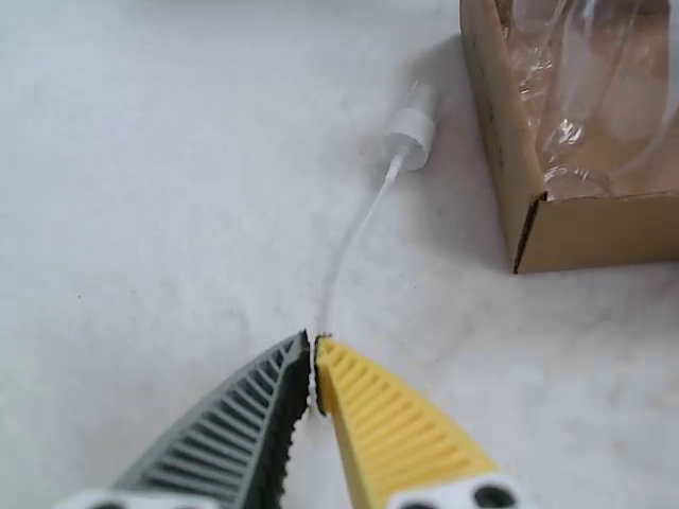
Q1. How far is the cardboard box near (x=604, y=227) away from the white table near (x=160, y=158) (metres)? No need to be exact. Format: JSON
A1. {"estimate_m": 0.21}

Q2. How far back from the lens is pixel (x=658, y=286) (metres)? No need to be exact. Format: JSON
A2. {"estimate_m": 0.18}

Q3. What's the depth of the white table near (x=160, y=158) in this frame (metres)? No need to be exact. Format: JSON
A3. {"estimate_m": 0.26}

Q4. Find the distance between pixel (x=555, y=222) and the camera. I need it in metres. No need to be exact. Format: JSON
A4. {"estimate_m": 0.15}

Q5. I'm wondering how far pixel (x=522, y=397) is from pixel (x=555, y=222). I need it in metres. No need to be exact. Format: JSON
A5. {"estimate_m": 0.06}

Q6. Along the viewing direction, how far away is pixel (x=479, y=27) (metres)? No need to be exact. Format: JSON
A6. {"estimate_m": 0.21}

Q7. Based on this photo, what's the distance between pixel (x=251, y=375) and pixel (x=479, y=27) (metres)? No need to be exact. Format: JSON
A7. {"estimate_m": 0.18}

Q8. How far does pixel (x=231, y=325) sit from pixel (x=658, y=286) (metres)? No need to be exact. Format: JSON
A8. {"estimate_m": 0.16}

